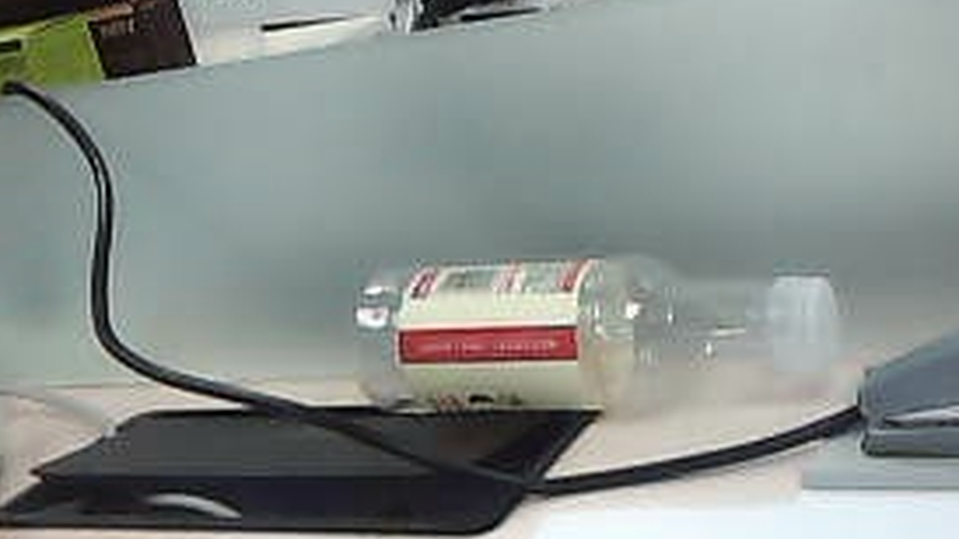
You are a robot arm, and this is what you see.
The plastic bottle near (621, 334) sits 25.4 inches from the camera.
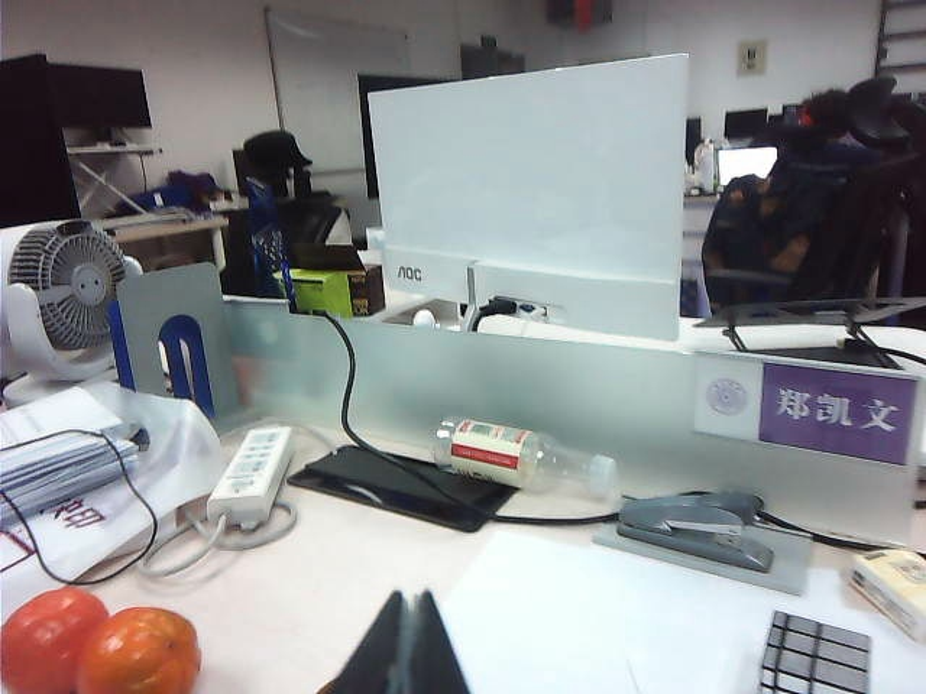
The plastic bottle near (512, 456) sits 28.3 inches from the camera.
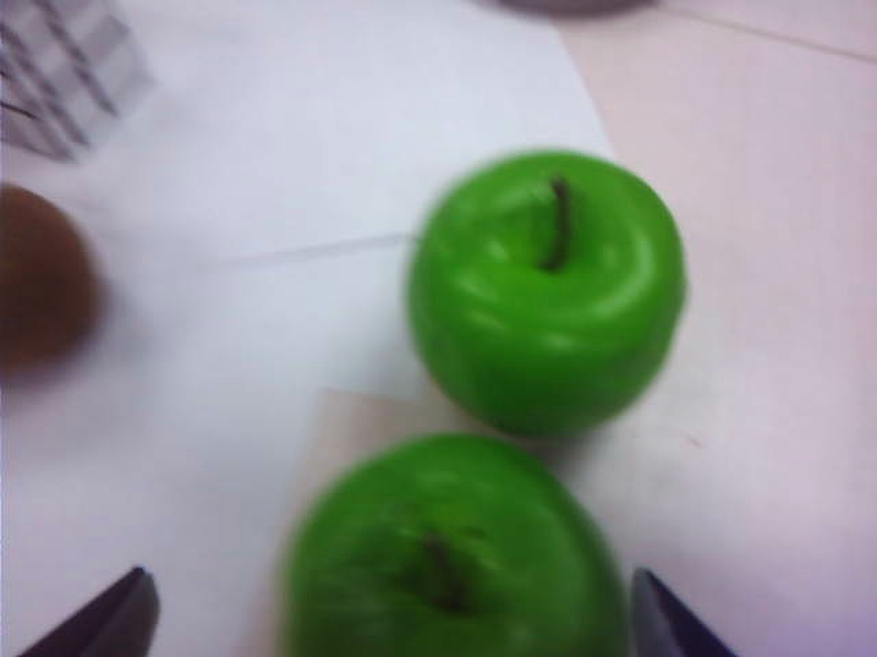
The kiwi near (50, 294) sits 7.5 inches from the camera.
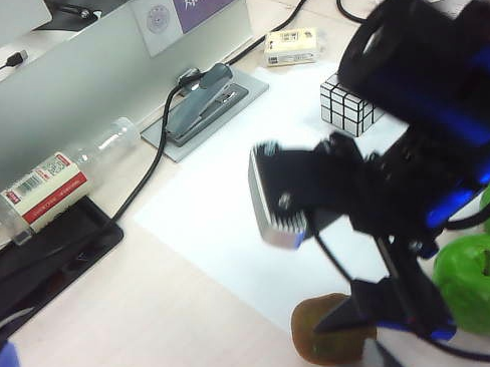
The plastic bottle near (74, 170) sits 21.8 inches from the camera.
